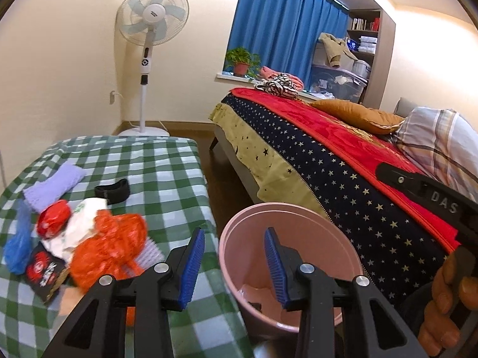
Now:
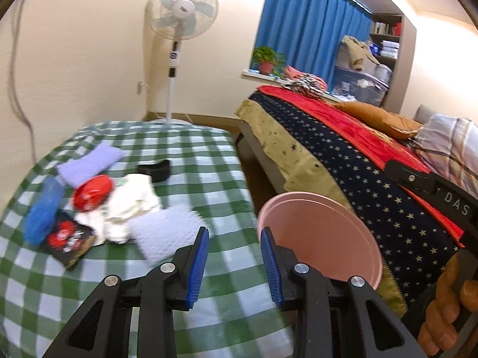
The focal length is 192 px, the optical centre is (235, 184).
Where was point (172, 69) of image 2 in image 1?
[144, 76]
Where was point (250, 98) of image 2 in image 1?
[223, 101]
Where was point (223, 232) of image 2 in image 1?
hidden
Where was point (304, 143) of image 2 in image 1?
[276, 147]
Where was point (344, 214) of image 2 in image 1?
[320, 224]
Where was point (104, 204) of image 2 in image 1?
[63, 230]
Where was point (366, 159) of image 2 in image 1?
[342, 163]
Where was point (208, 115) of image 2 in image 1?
[182, 121]
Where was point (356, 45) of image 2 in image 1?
[333, 42]
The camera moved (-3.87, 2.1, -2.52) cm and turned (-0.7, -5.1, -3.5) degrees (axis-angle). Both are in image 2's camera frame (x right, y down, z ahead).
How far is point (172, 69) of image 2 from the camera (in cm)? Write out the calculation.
In image 1: (144, 76)
Lens distortion: too large to triangulate
Estimated depth ≈ 106.8 cm
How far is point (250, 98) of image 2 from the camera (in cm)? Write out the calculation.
In image 1: (223, 101)
Lens distortion: too large to triangulate
Estimated depth ≈ 109.2 cm
